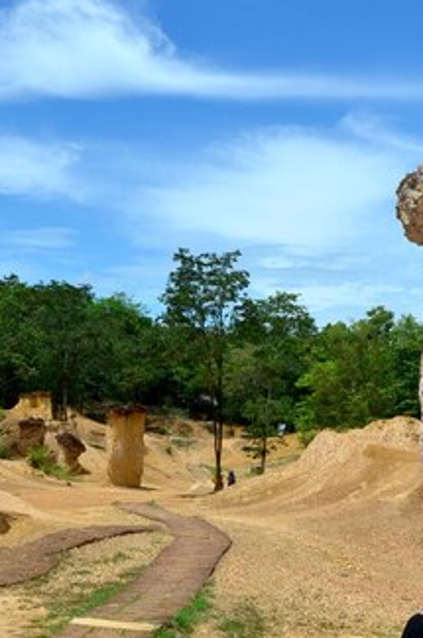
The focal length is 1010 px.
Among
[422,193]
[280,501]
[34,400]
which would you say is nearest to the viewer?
[422,193]

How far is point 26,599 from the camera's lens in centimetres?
1027

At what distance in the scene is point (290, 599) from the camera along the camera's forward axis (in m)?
10.7

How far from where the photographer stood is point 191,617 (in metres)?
9.33

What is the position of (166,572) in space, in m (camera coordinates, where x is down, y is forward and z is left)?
(2.78, 11.02, 0.50)

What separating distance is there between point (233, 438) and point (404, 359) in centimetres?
952

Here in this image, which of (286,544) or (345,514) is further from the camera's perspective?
(345,514)

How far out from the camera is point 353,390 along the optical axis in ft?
105

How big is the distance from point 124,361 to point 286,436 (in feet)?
24.7

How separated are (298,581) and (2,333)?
96.6ft

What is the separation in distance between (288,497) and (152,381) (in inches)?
975

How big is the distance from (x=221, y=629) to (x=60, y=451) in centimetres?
1841

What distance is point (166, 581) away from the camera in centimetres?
1061

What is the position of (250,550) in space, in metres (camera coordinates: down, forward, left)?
(2.89, 12.51, -0.49)

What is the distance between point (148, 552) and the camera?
40.0 ft

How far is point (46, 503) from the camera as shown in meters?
18.5

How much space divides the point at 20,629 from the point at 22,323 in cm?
3130

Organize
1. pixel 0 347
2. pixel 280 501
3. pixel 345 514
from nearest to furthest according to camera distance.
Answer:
pixel 345 514 → pixel 280 501 → pixel 0 347

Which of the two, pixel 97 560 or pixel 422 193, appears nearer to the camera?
pixel 422 193

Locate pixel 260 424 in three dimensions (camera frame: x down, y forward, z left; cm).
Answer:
(359, 3429, -168)

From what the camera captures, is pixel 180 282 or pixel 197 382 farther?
pixel 197 382

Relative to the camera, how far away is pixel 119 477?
2519 centimetres

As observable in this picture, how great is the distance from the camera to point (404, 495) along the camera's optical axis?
55.8ft
